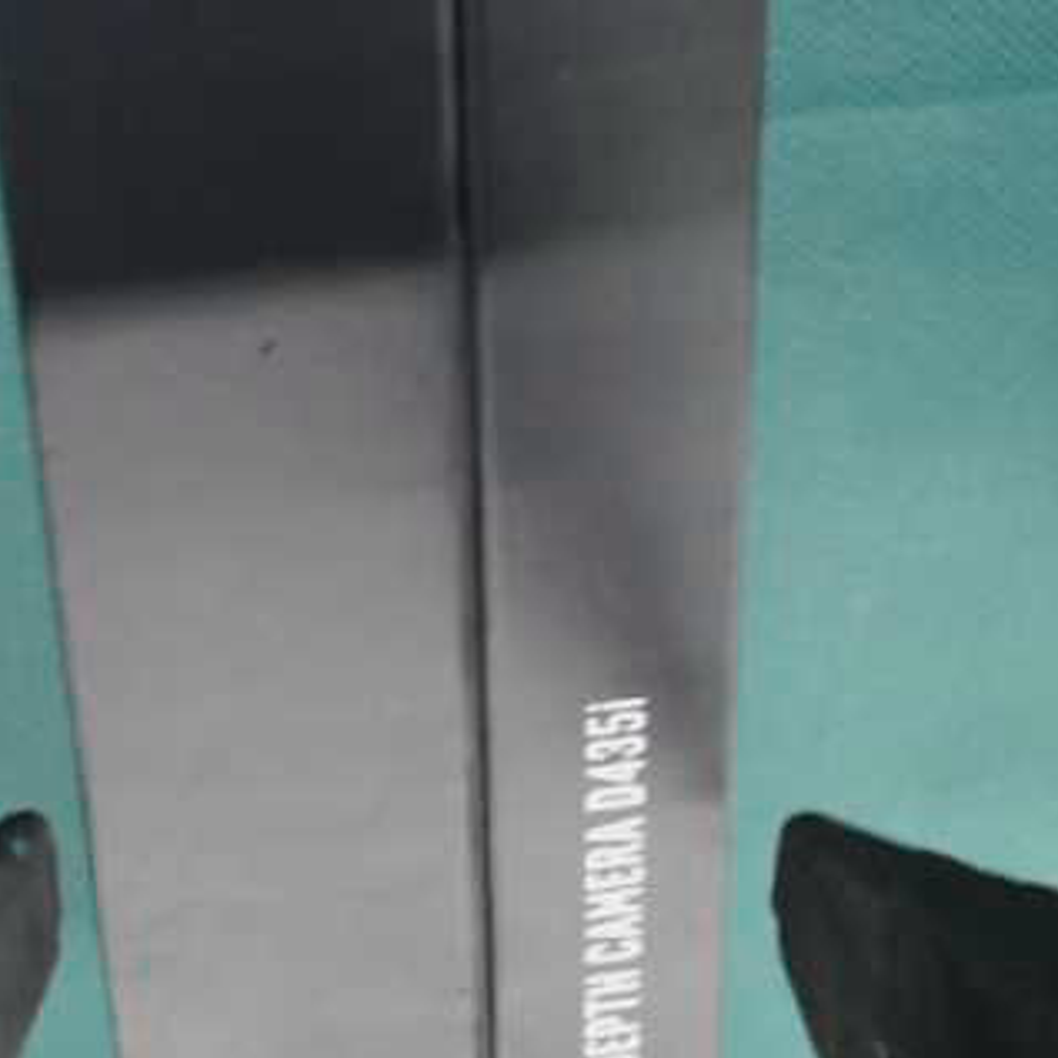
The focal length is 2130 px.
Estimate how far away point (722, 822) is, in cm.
16.6
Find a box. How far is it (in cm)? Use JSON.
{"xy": [385, 275], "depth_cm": 13.8}
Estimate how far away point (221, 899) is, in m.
0.162
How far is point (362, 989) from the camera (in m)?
0.168
